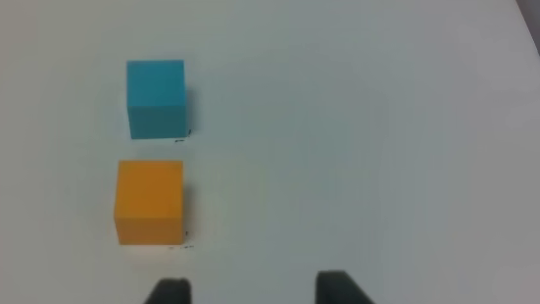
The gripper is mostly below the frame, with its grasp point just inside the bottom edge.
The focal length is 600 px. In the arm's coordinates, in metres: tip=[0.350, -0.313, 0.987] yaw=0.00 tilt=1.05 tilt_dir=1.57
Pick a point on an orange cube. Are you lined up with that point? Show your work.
Orange cube: pixel (149, 202)
Going straight down, the gripper lands: below the picture
Offset right in the picture ≈ -0.041 m
Offset up in the picture ≈ 0.148 m
Picture right, in the arm's axes = (cos(yaw), sin(yaw)) = (cos(0.00), sin(0.00)) = (1.000, 0.000)
Picture up, in the arm's axes = (-sin(yaw), cos(yaw)) = (0.000, 1.000)
Move = offset right × picture right + offset up × picture up = -0.041 × (1.000, 0.000) + 0.148 × (0.000, 1.000) = (-0.041, 0.148) m
Target = tip + move = (0.350, -0.313) + (-0.041, 0.148) = (0.309, -0.165) m
Length of the move = √((-0.041)² + 0.148²) = 0.154 m
Lined up (within 0.02 m)? 0.154 ≥ 0.02, so no
